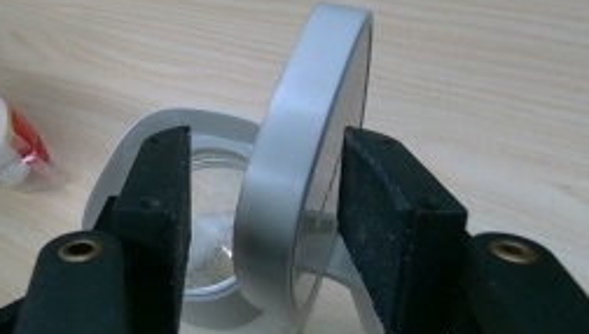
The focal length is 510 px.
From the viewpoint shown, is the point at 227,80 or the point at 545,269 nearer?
the point at 545,269

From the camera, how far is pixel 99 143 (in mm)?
332

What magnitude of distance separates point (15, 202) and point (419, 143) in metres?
0.257

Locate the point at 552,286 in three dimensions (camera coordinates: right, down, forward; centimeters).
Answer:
(3.1, 1.4, 6.8)

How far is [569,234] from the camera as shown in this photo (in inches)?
10.50

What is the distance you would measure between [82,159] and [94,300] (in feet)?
0.967

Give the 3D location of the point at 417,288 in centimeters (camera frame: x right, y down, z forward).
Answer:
(1.8, 1.8, 7.9)

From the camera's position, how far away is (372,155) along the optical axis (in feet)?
0.302

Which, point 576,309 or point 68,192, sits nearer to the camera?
point 576,309

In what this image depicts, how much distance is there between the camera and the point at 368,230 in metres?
0.090

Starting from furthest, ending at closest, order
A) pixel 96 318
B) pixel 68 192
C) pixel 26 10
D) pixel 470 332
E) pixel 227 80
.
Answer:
pixel 26 10 → pixel 227 80 → pixel 68 192 → pixel 470 332 → pixel 96 318

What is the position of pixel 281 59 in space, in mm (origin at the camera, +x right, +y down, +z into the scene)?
(-9, -74, 350)

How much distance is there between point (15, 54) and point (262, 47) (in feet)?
0.698

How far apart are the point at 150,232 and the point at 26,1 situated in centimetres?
45.1

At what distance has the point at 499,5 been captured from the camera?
350 mm

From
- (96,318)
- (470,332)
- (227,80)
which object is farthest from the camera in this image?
(227,80)

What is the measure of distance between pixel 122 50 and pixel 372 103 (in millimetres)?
195

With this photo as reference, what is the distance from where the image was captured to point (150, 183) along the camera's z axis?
0.258 feet

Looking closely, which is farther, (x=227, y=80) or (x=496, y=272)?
(x=227, y=80)

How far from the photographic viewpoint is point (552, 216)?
27.2cm

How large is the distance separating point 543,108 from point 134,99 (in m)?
0.257

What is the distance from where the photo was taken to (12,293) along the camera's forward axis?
28.1 cm

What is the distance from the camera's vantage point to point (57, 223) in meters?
0.303
